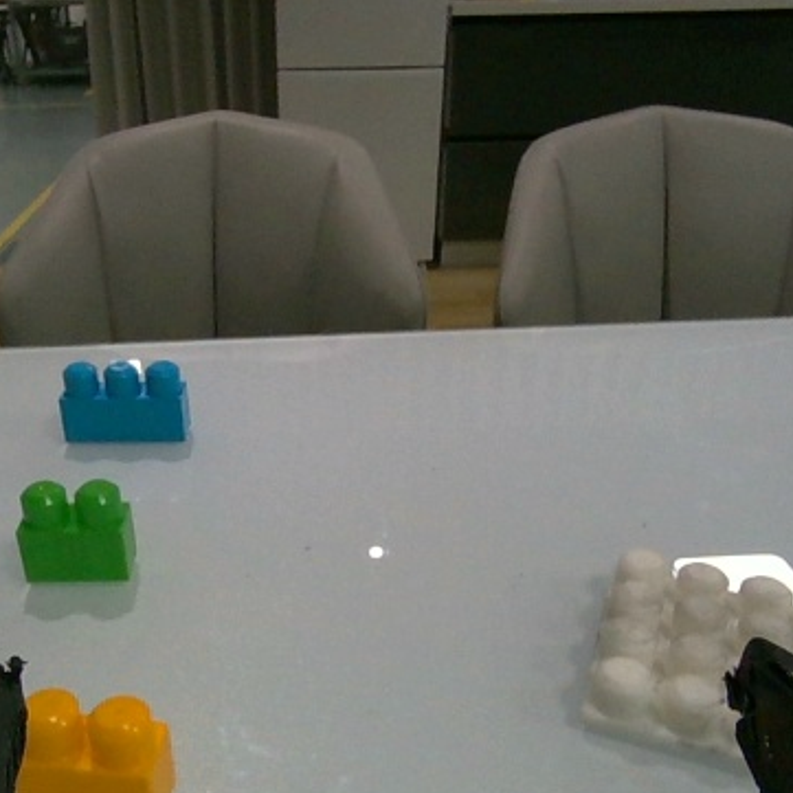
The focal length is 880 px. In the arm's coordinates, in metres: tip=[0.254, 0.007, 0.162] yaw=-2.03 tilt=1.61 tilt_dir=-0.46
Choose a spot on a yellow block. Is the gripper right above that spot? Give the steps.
Yellow block: at (97, 761)
Going straight down, the gripper lands: below the picture
Gap right in the picture ≈ -0.077 m
Gap up in the picture ≈ 0.186 m
Picture right, in the arm's axes = (cos(yaw), sin(yaw)) = (cos(-2.03), sin(-2.03)) = (-0.443, -0.896)
Picture up, in the arm's axes = (-sin(yaw), cos(yaw)) = (0.896, -0.443)
Move = gap right × picture right + gap up × picture up = -0.077 × (-0.443, -0.896) + 0.186 × (0.896, -0.443) = (0.201, -0.013) m
New position = tip + move = (0.254, 0.007) + (0.201, -0.013) = (0.455, -0.006) m
Length of the move = √(0.201² + (-0.013)²) = 0.201 m
Lined up (within 0.02 m)? 0.201 ≥ 0.02, so no
